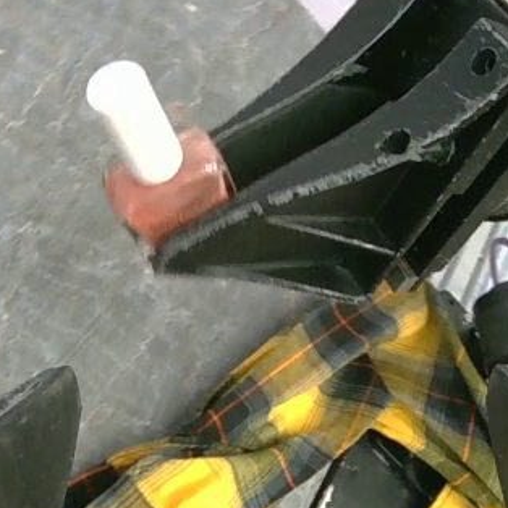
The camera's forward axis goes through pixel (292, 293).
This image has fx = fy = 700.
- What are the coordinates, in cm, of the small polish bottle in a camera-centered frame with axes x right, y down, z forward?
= (-3.4, -3.1, 19.4)
